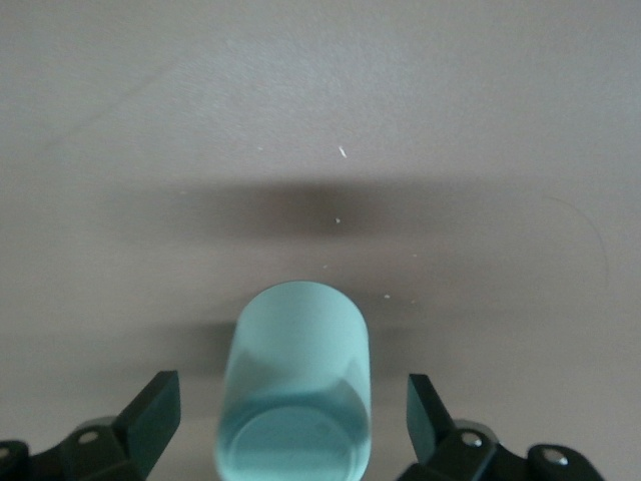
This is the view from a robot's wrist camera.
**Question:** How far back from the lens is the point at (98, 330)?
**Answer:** 21 cm

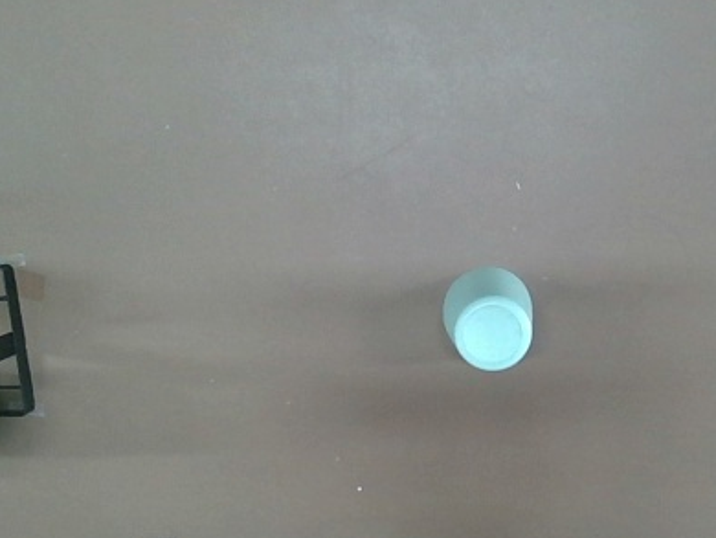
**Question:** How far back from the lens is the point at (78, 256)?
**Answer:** 63 cm

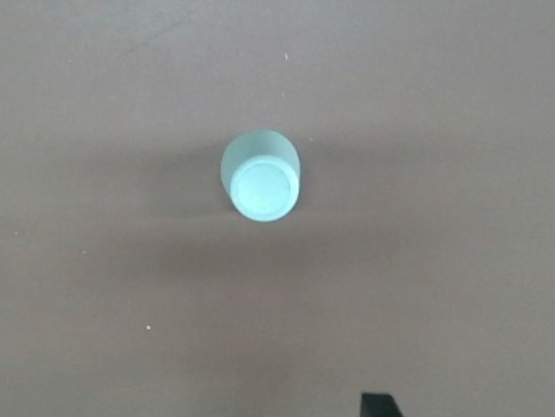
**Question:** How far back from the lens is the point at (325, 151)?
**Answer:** 59 cm

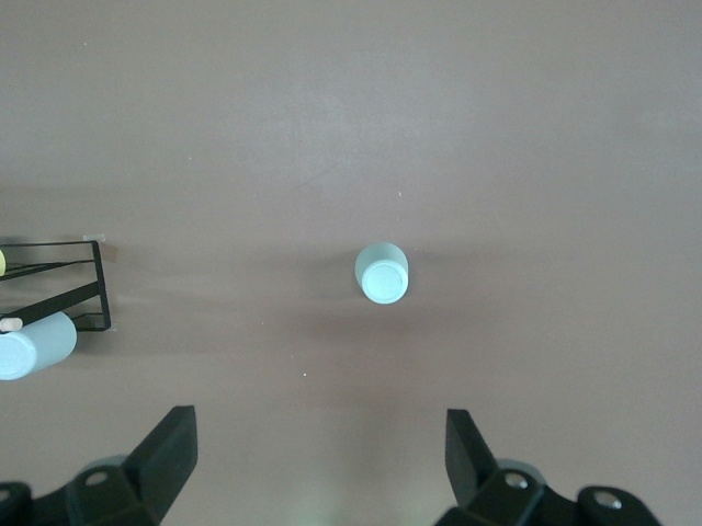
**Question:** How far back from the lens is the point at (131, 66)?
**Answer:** 55 cm

